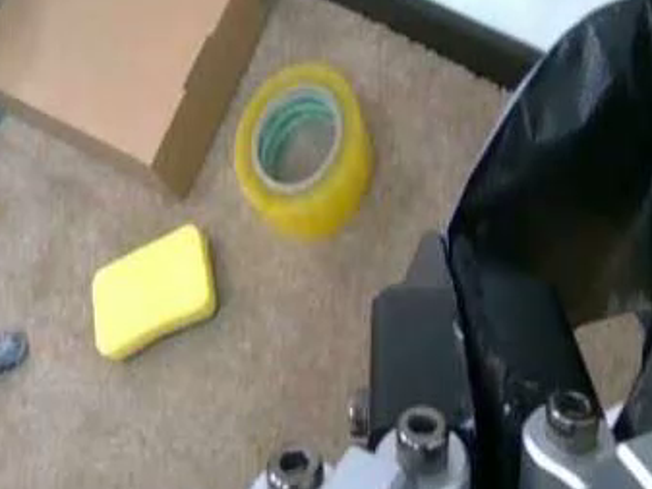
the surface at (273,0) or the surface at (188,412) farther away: The surface at (273,0)
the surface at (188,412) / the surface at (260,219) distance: 149 mm
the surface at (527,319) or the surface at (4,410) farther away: The surface at (4,410)
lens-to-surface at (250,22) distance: 668 mm
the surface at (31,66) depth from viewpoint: 690 mm
